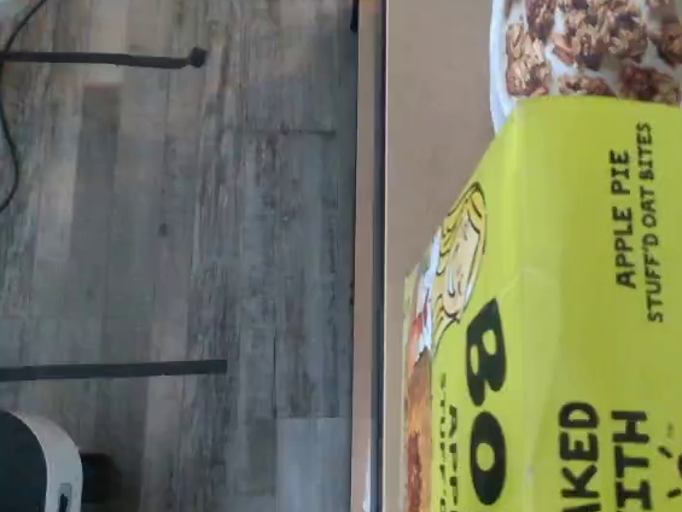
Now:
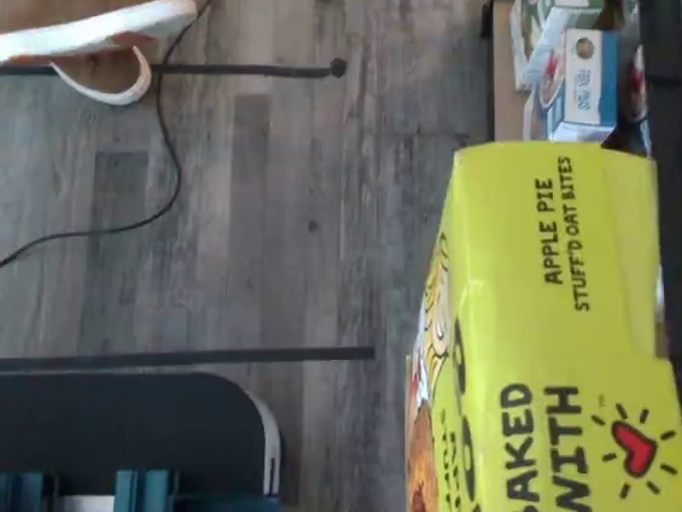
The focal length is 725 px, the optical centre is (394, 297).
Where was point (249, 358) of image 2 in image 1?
[88, 373]
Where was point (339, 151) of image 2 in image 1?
[196, 149]
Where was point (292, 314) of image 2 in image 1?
[138, 325]
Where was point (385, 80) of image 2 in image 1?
[248, 73]
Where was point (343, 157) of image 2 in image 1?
[199, 155]
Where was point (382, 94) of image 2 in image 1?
[244, 88]
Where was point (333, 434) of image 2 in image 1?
[178, 454]
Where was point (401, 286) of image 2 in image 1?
[258, 295]
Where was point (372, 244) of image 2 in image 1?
[228, 250]
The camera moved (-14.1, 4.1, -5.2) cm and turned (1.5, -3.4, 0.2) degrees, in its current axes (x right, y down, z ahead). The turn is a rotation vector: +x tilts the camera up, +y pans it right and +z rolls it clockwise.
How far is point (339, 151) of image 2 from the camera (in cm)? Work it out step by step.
Match in image 1: (196, 149)
Lens distortion: small
With the camera's turn undone = (196, 149) rotated by (-1.5, 3.4, -0.2) degrees = (242, 171)
Shift in x = 242 - 339 = -97 px
Pixels from centre = 242 - 394 = -152 px
Depth = (focal length * move right - pixels from centre * move ahead) / shift = (725 * (-14.1) - (-152) * (-5.2)) / (-97) = (-10222.5 - 790.4) / (-97) = -11012.9 / (-97) = 113.5 cm
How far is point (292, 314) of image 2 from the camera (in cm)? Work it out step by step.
Match in image 1: (138, 325)
Lens distortion: small
With the camera's turn undone = (138, 325) rotated by (-1.5, 3.4, -0.2) degrees = (185, 344)
Shift in x = 185 - 292 = -107 px
Pixels from centre = 185 - 394 = -209 px
Depth = (focal length * move right - pixels from centre * move ahead) / shift = (725 * (-14.1) - (-209) * (-5.2)) / (-107) = (-10222.5 - 1086.8) / (-107) = -11309.3 / (-107) = 105.7 cm
